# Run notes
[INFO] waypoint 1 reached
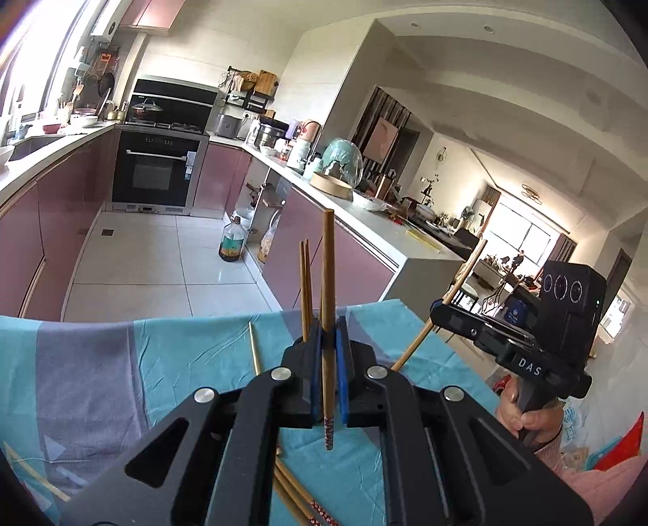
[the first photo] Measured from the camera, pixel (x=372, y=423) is 0.06 m away.
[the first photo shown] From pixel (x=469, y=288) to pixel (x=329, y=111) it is 1.86 m.
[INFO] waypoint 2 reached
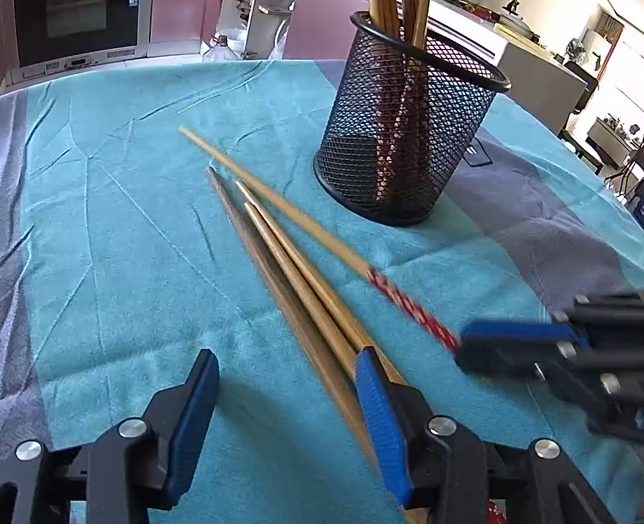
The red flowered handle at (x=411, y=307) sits 0.16 m from the camera.
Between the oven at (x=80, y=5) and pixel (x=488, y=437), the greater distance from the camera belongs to the oven at (x=80, y=5).
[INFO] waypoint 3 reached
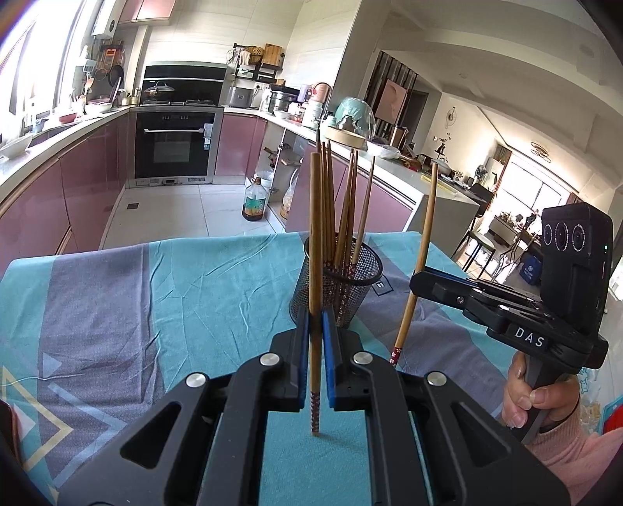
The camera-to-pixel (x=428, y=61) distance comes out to 2.33 m.
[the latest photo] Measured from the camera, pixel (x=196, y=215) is 1.64 m away.
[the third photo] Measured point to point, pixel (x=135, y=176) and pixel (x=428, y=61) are 3.93 m apart.
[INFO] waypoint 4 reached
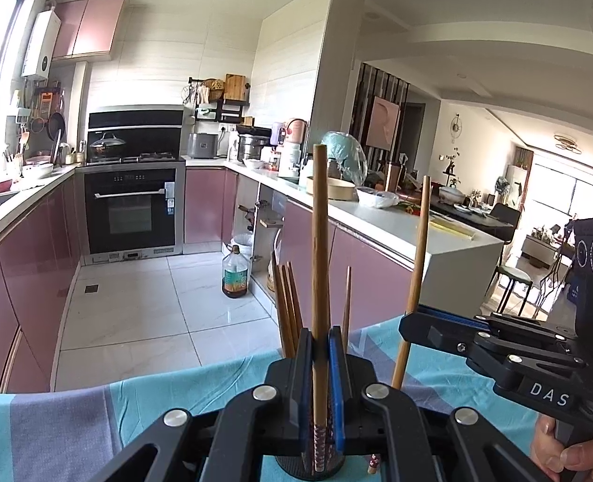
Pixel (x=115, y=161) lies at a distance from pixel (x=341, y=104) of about 1.66 m.
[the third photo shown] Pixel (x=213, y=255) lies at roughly 0.32 m from the camera.
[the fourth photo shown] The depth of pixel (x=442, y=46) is 1.82 m.
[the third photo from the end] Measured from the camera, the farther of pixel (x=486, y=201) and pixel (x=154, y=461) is pixel (x=486, y=201).
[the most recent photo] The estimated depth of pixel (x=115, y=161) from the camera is 1.79 m.
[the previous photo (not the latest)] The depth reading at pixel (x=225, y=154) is 2.03 m.
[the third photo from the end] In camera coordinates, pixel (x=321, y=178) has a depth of 0.20 m.
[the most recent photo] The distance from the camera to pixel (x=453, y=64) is 2.54 m.
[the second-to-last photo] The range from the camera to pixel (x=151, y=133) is 1.52 m.
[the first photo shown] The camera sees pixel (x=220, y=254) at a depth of 1.70 m.
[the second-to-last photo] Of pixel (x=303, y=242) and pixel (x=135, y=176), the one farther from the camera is pixel (x=135, y=176).
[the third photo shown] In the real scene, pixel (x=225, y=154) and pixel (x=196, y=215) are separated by 0.75 m, point to point.
